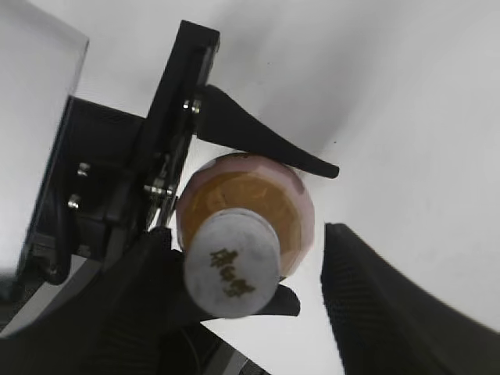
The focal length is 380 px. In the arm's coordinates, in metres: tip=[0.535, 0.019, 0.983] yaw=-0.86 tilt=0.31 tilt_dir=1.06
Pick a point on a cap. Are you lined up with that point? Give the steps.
Cap: pixel (232, 266)
Going straight down, the gripper lands at: (248, 253)
Gap right in the image ≈ -0.004 m
Gap up in the image ≈ 0.002 m
Image right, in the arm's axes = (cos(yaw), sin(yaw)) = (cos(-0.86), sin(-0.86)) = (0.652, -0.758)
Image up, in the arm's axes = (-sin(yaw), cos(yaw)) = (0.758, 0.652)
Move = gap right × image right + gap up × image up = -0.004 × (0.652, -0.758) + 0.002 × (0.758, 0.652) = (-0.001, 0.004) m
New position = tip + move = (0.535, 0.019) + (-0.001, 0.004) = (0.534, 0.023) m
Distance to move = √((-0.001)² + 0.004²) = 0.004 m
Lined up (within 0.02 m)? 0.004 < 0.02, so yes
